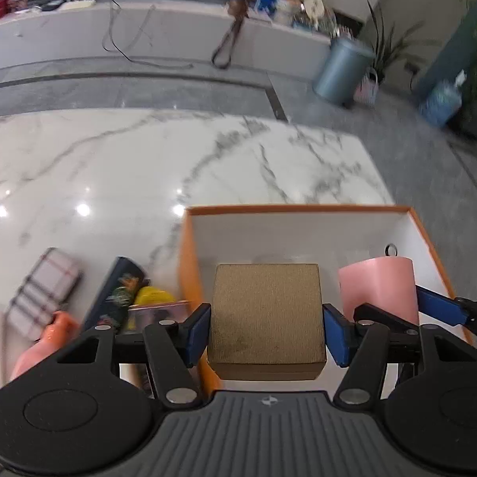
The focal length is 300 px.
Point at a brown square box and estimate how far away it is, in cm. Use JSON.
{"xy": [267, 316], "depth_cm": 13.8}
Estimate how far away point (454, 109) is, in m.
1.99
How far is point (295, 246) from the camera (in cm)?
36.9
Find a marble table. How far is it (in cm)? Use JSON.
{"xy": [110, 166], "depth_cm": 38.5}
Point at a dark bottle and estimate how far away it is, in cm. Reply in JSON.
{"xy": [118, 292], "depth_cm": 27.0}
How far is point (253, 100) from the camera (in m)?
1.35
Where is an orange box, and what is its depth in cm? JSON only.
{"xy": [299, 209], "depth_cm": 30.1}
